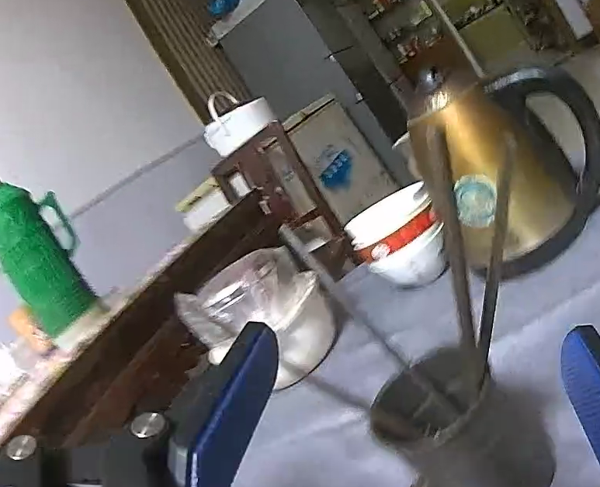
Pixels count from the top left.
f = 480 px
Let me check the distance from the point at 370,64 to the point at 430,99. Report lengths in cm. Don't use digits.
Three hundred twelve centimetres.
Let me check the distance from the point at 60,338 to the point at 314,88. Report lengths in cm. Don't use digits.
Two hundred fifty centimetres.
Let me check the distance from the point at 554,27 to the point at 587,59. Report lengths in cm. Don't use digits.
Eighty-two centimetres.
I'd like the distance from the camera to the point at 60,338. Report lengths in cm. Don't use digits.
Seventy-five centimetres.
Which one is more in the foreground, the point at 587,59 or the point at 430,99?
The point at 430,99.
Tell me the distance from the camera to the point at 314,88. Report lengths in cm. Don't use digits.
Two hundred ninety-two centimetres.
